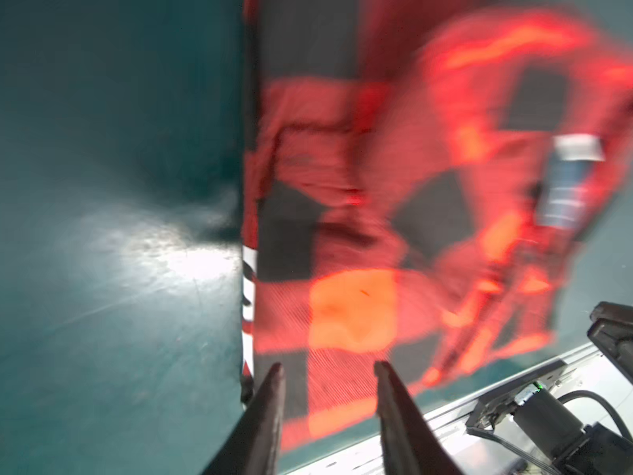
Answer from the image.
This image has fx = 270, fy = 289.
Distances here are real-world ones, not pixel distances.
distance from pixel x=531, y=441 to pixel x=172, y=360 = 48.2 cm
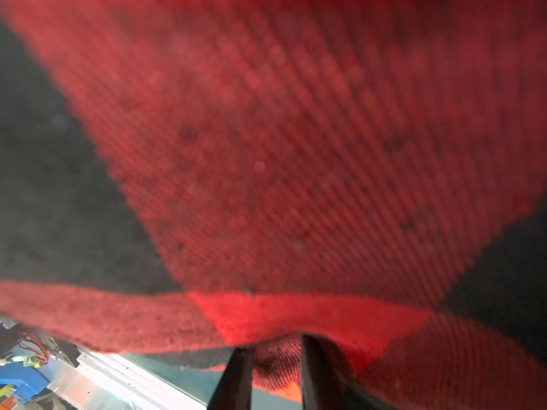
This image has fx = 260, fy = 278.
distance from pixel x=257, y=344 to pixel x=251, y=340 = 0.3 cm
